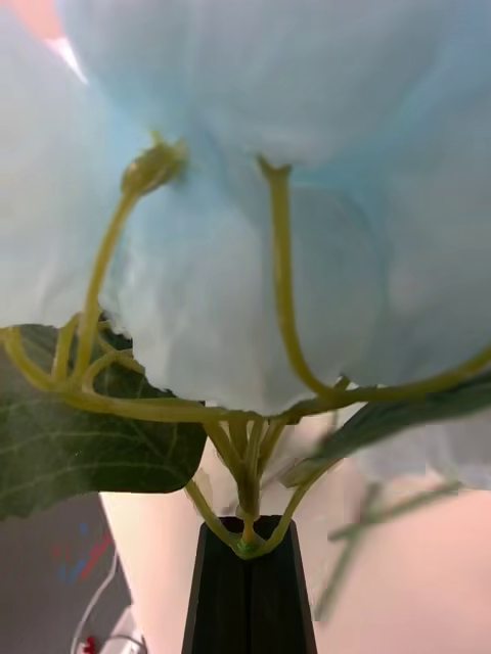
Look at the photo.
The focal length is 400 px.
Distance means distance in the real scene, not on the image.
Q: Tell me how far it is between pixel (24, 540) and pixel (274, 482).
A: 223.9 cm.
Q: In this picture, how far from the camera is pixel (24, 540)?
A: 207.6 cm.
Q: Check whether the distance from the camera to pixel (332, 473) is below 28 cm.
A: Nope.
